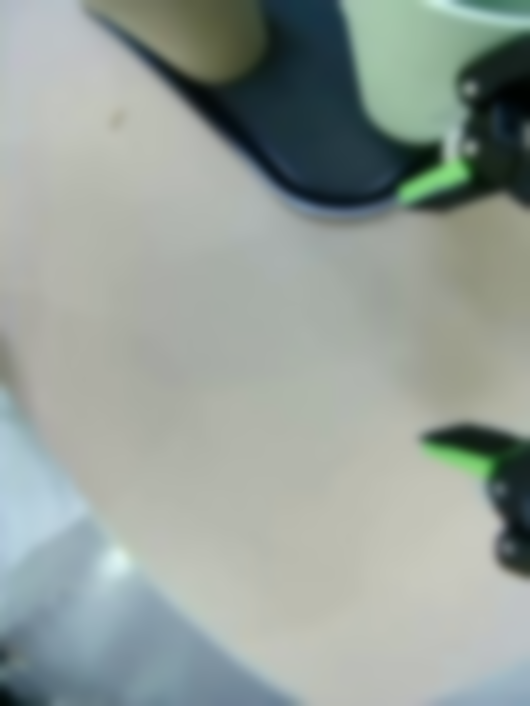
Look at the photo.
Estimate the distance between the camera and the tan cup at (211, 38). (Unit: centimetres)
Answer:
Approximately 16.8 cm.
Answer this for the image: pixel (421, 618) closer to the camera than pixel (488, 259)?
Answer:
No.
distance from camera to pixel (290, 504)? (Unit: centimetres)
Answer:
Approximately 26.8 cm.
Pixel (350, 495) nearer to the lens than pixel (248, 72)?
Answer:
No.
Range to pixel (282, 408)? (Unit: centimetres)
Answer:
Approximately 25.5 cm.
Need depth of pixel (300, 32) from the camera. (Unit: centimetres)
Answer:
Approximately 20.3 cm.
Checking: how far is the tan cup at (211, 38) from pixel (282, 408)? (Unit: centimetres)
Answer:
Approximately 22.6 cm.
